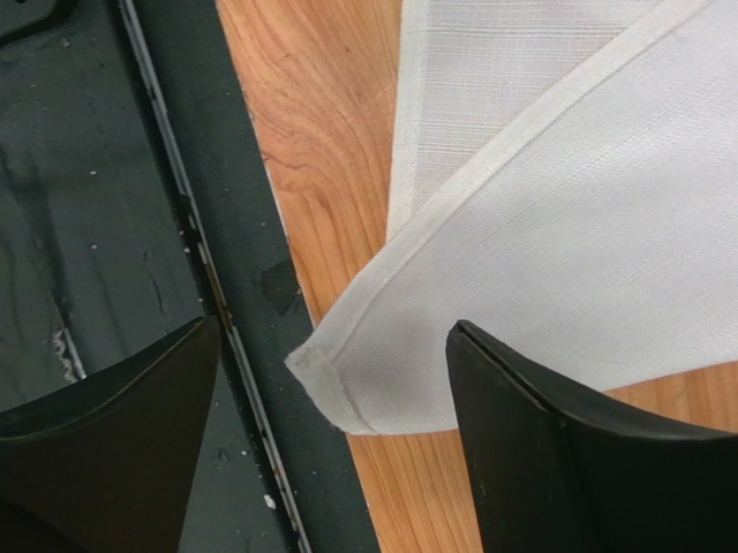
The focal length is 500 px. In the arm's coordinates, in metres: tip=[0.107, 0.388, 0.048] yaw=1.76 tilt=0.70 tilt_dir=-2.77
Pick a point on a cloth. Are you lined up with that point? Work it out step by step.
Cloth: at (619, 239)
Where the gripper would land, going straight down: (329, 331)
Offset right in the picture ≈ 0.092 m
Offset up in the picture ≈ 0.025 m
Picture right, in the arm's axes = (cos(yaw), sin(yaw)) = (cos(1.76), sin(1.76)) = (-0.188, 0.982)
Picture up, in the arm's axes = (-sin(yaw), cos(yaw)) = (-0.982, -0.188)
Move = offset right · picture right + offset up · picture up = 0.092 · (-0.188, 0.982) + 0.025 · (-0.982, -0.188) = (-0.042, 0.086) m
Target = tip + move = (0.107, 0.388) + (-0.042, 0.086) = (0.065, 0.474) m
Length of the move = √((-0.042)² + 0.086²) = 0.096 m
Lined up (within 0.02 m)? 0.096 ≥ 0.02, so no
